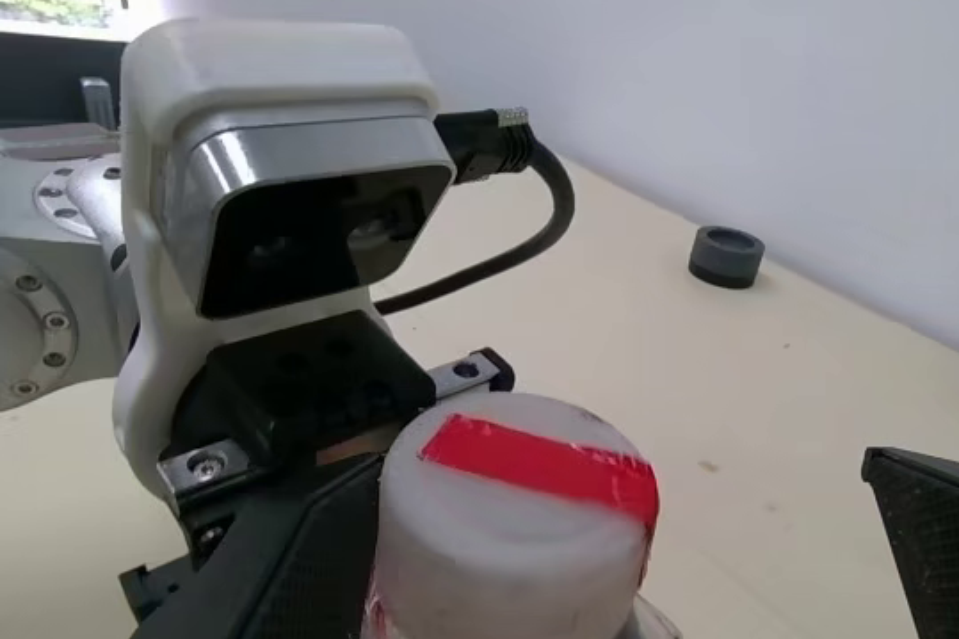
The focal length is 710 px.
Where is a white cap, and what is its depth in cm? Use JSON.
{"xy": [511, 581], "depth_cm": 9.2}
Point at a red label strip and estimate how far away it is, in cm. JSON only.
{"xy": [481, 447], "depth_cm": 10.6}
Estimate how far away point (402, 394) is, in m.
0.148
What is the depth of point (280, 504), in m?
0.076
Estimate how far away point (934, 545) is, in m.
0.085
